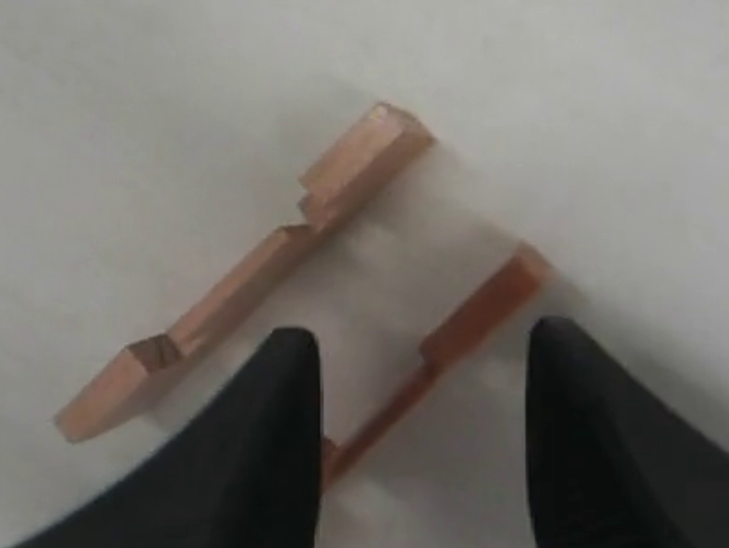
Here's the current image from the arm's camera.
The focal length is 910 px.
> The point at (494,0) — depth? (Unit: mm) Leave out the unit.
158
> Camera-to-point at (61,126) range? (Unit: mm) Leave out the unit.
178
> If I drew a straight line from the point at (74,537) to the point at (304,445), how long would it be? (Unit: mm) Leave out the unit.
38
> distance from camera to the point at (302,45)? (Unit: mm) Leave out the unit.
166
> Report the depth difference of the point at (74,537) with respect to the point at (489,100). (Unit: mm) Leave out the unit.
-88
